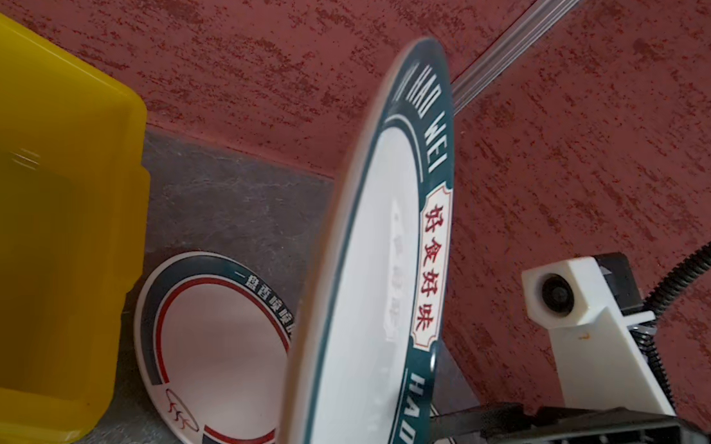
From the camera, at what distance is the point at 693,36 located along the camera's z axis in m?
0.668

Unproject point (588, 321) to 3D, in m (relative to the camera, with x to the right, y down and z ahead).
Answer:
(0.113, 0.046, 0.239)

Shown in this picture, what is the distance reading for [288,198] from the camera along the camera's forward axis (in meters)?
0.613

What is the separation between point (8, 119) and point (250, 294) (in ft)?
0.803

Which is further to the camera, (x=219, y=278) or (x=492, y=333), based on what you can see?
(x=492, y=333)

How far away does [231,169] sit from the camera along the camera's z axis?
54.7cm

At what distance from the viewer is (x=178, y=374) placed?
1.019 feet

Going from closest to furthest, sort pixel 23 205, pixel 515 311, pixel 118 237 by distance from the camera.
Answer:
1. pixel 118 237
2. pixel 23 205
3. pixel 515 311

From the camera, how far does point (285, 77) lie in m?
0.560

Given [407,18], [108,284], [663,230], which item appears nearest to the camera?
[108,284]

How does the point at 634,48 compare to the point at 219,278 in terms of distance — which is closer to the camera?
the point at 219,278

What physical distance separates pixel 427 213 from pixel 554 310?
0.100 m

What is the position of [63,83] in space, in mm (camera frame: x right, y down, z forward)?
(-206, -92, 277)

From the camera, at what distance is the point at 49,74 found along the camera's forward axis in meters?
0.270

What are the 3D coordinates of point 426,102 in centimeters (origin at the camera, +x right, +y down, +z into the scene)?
(2.3, -3.9, 15.7)

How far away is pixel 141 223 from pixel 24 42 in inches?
5.69

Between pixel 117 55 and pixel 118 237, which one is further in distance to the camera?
pixel 117 55

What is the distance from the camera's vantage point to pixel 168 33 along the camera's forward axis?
421mm

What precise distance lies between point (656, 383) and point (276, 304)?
0.980 ft

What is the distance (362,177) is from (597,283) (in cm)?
20.1

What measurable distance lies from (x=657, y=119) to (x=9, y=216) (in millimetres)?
779

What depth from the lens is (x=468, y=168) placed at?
31.81 inches

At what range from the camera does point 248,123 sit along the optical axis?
0.592 m
